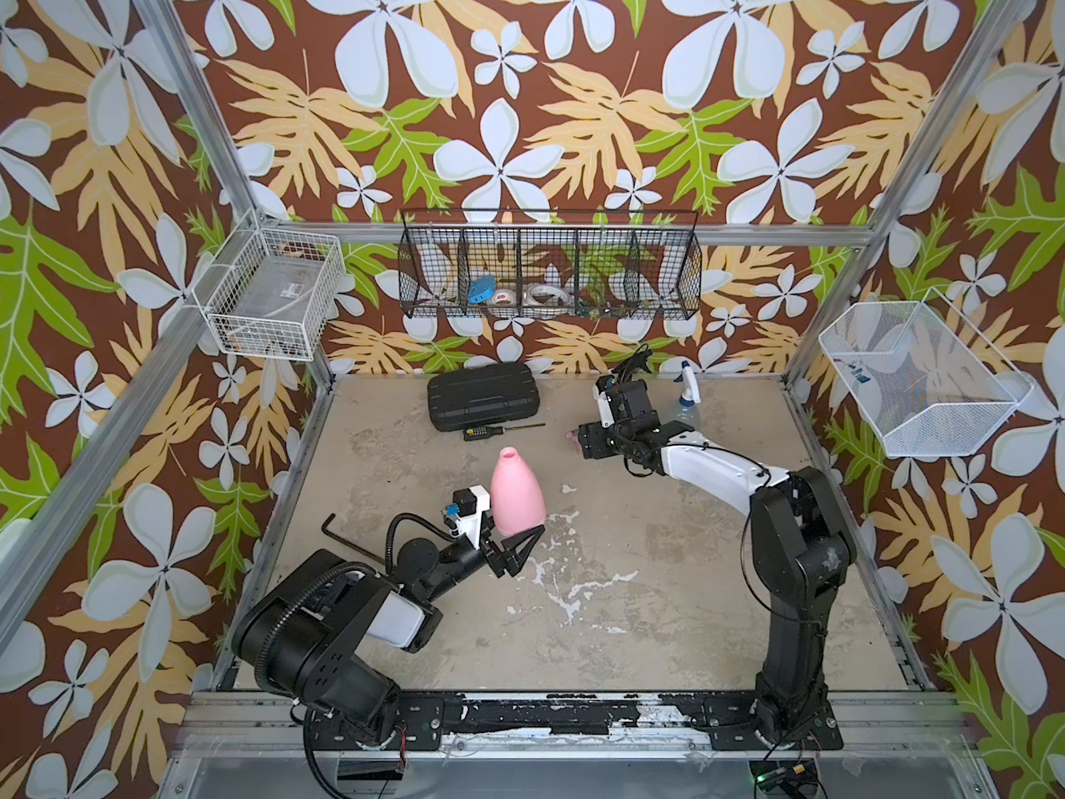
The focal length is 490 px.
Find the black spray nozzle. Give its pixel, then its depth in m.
(623, 371), 1.049 m
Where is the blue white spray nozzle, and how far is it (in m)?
(689, 379), 0.982 m
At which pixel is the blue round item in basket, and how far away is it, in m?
(480, 291), 0.961 m
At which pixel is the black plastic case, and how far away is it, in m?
(464, 397), 1.102 m
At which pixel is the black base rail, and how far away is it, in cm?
(398, 724), 75.1 cm
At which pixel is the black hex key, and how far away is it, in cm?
(332, 534), 95.8 cm
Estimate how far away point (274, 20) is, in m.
0.710
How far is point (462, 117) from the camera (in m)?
0.806
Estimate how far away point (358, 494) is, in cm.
102.5
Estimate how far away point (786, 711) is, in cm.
64.6
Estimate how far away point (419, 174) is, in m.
0.880
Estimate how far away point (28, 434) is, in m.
0.520
